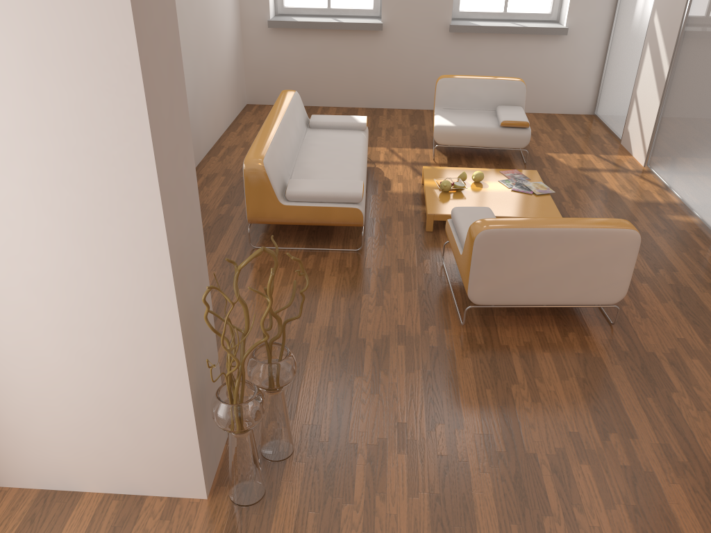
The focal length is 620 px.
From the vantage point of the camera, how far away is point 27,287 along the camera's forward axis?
80.4 inches

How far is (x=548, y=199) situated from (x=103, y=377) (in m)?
3.71

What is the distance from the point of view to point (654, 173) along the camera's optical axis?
5738 millimetres

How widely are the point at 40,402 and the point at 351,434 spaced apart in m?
1.30

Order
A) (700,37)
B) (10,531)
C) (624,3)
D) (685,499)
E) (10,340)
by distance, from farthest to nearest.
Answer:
1. (624,3)
2. (700,37)
3. (685,499)
4. (10,531)
5. (10,340)

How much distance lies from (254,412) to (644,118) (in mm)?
5295

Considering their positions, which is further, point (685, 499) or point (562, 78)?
point (562, 78)

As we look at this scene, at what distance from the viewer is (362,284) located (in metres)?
3.99

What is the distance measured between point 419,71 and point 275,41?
1753 millimetres

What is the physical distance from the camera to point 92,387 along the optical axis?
7.37ft

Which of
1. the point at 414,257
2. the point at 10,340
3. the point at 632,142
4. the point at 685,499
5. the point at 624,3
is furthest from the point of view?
the point at 624,3

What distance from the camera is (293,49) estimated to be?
736 cm

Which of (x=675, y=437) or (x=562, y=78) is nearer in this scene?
(x=675, y=437)

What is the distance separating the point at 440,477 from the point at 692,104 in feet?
13.5

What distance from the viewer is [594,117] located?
24.4 ft

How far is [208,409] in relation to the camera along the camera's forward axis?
247cm

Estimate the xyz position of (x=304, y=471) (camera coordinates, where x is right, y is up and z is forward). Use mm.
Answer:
(-219, -881, 2644)

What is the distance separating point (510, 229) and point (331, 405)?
4.28 feet

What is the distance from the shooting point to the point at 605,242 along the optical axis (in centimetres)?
330

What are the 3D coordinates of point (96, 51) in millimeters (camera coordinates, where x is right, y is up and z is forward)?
(-693, 576, 1649)

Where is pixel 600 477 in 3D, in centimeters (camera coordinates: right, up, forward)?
(105, -91, 264)

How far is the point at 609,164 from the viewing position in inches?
237
